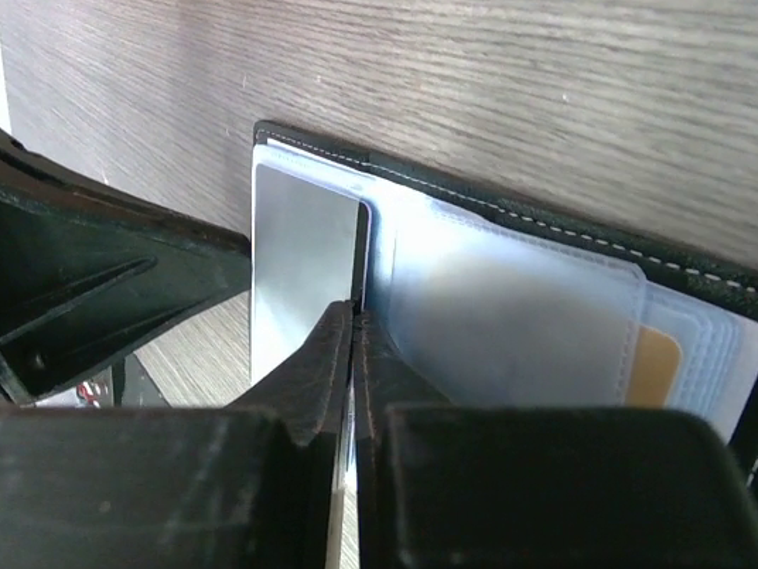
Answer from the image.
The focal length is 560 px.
Relative to the gripper, the gold card at (658, 368) is on the right.
In this image, the grey card at (310, 266) sits on the gripper's left.
Projected onto the approach axis, the distance from the fingertips to the grey card at (310, 266) comes to 2.0 centimeters.
